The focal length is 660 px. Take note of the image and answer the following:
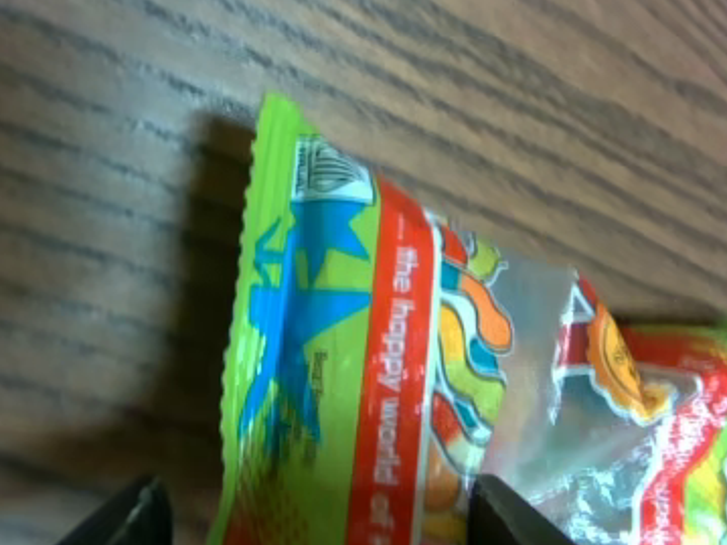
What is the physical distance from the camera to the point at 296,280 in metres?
0.094

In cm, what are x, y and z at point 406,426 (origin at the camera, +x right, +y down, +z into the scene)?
(0.6, 2.2, 9.4)

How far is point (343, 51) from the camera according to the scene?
0.379 ft

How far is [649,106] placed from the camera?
0.154 metres

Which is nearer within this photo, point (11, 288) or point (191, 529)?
point (11, 288)

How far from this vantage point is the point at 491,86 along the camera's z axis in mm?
132

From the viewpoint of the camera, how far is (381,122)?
0.121 metres

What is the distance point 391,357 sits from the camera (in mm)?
94

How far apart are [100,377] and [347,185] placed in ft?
0.166

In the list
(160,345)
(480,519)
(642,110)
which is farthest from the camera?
(642,110)

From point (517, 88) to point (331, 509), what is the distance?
0.090 metres

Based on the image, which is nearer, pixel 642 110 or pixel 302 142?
pixel 302 142

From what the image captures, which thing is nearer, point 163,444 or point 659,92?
point 163,444

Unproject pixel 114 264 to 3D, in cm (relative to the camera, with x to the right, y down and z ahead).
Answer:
(-4.0, -0.1, 10.2)

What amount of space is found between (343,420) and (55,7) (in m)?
0.073

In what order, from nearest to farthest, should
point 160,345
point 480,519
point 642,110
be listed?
point 480,519 < point 160,345 < point 642,110

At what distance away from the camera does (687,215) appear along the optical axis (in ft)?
0.545

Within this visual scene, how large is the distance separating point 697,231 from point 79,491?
0.498 feet

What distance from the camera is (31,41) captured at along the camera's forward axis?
0.092 metres

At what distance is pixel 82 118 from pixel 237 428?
0.171 feet

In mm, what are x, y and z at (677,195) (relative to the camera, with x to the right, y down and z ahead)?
(75, -19, 163)

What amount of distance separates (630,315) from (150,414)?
114 mm

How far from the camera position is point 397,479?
92 mm
